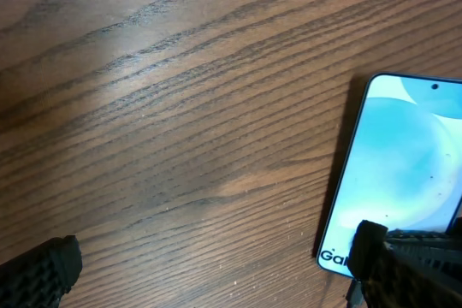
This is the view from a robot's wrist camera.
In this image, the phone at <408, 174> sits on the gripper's right.
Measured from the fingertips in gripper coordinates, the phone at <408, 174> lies 14.1 cm to the right, 2.4 cm down and 9.4 cm forward.
